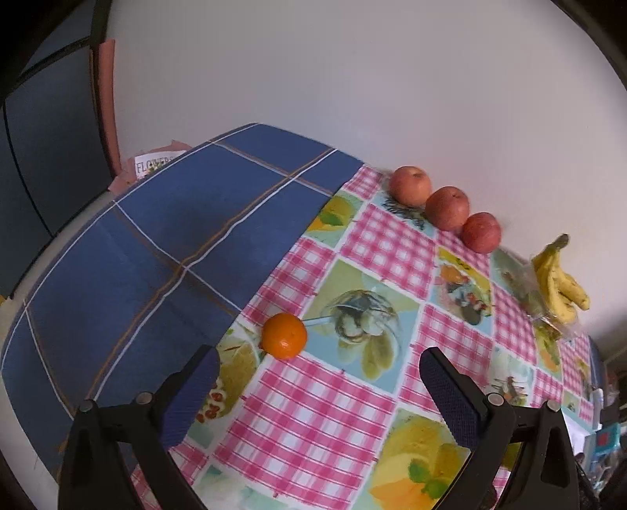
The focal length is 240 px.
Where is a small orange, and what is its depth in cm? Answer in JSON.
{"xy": [284, 333], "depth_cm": 18.4}
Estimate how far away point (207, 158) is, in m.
0.352
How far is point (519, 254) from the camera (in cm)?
39.2
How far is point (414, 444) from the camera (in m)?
0.174
